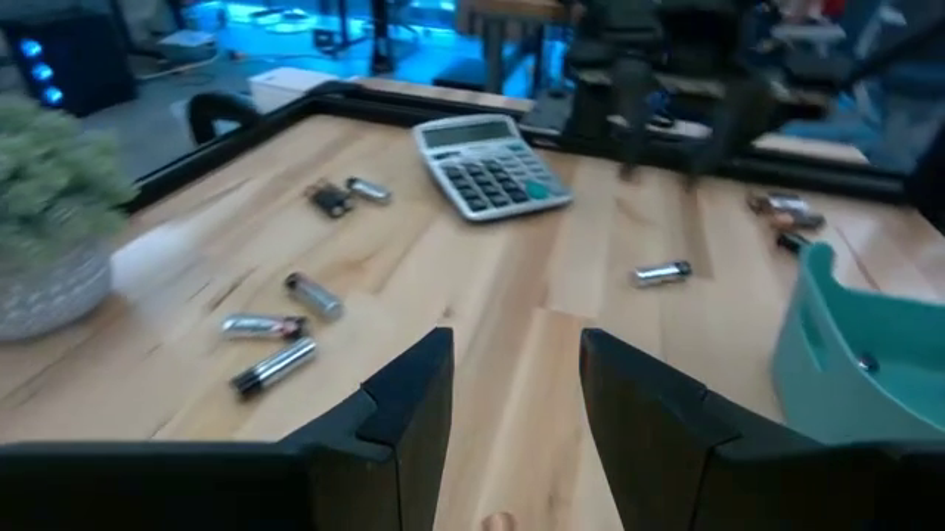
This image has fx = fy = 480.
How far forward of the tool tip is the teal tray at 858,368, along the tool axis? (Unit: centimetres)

8.1

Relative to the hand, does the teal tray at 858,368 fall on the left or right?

right

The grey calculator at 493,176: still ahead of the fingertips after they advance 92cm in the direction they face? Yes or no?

no

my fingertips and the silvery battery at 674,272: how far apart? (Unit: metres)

0.310

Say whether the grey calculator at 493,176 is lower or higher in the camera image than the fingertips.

higher

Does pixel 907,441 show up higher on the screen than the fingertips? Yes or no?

no

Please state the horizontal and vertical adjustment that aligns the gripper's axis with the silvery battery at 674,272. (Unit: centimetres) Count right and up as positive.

(14.6, -7.6)

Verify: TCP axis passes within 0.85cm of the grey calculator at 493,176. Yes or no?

no

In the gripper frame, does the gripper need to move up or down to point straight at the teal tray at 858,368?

down

